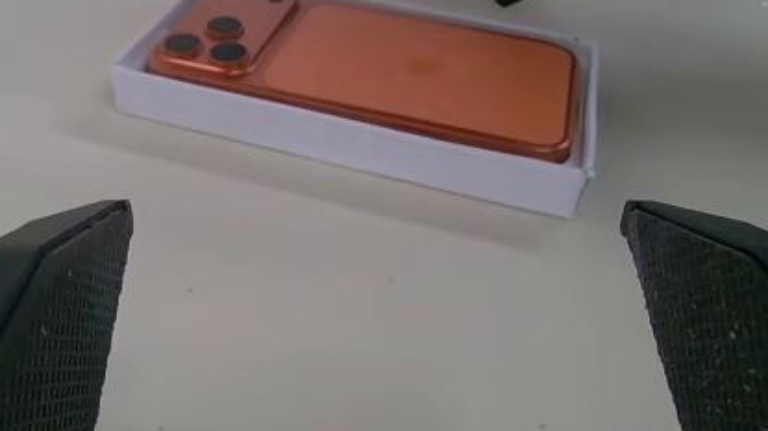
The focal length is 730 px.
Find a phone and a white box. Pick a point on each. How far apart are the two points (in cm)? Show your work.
Phone: at (435, 78), depth ≈ 27.3 cm
White box: at (509, 180), depth ≈ 24.8 cm
Gap across the image ≈ 4.3 cm
Depth gap = 27.3 - 24.8 = 2.5 cm
Distance = sqrt(gap across the image^2 + depth gap^2) = sqrt(4.3^2 + 2.5^2) = 5.0 cm
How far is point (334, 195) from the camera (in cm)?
25.6
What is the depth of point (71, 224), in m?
0.09
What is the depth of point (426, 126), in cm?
25.1
